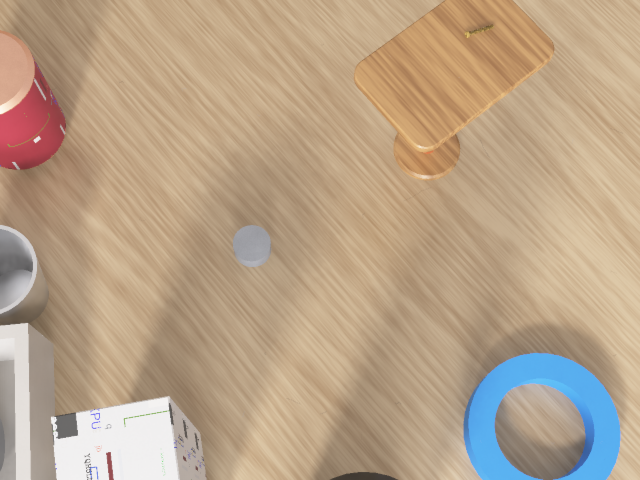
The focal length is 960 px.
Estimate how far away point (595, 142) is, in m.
0.824
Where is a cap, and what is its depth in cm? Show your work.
Location: (252, 246)
Endpoints: (252, 225), (252, 266)
Size in pixels = 266 − 225 = 41 px
True size ≈ 3.3 cm
Distance from the camera = focal length × true size / size in pixels = 960 × 3.3 / 41 = 77.3 cm
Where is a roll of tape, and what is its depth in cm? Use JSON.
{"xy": [565, 382], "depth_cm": 73.5}
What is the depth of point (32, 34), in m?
0.844
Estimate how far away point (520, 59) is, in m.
0.668
